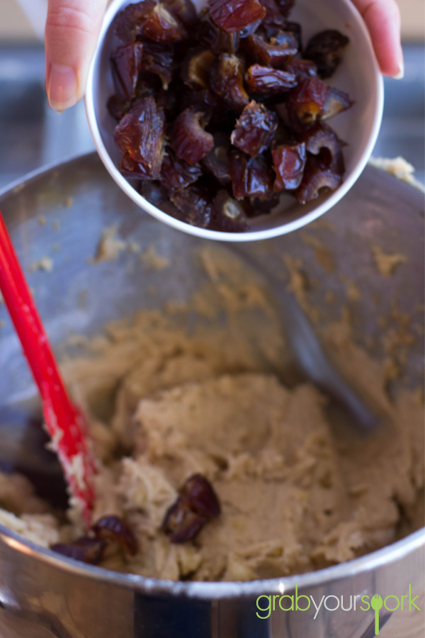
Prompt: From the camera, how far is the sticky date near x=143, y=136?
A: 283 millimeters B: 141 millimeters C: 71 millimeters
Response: A

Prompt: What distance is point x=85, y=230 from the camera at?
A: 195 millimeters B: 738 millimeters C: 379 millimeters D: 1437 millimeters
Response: C

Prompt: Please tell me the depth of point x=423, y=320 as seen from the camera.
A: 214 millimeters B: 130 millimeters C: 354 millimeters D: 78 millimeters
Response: C

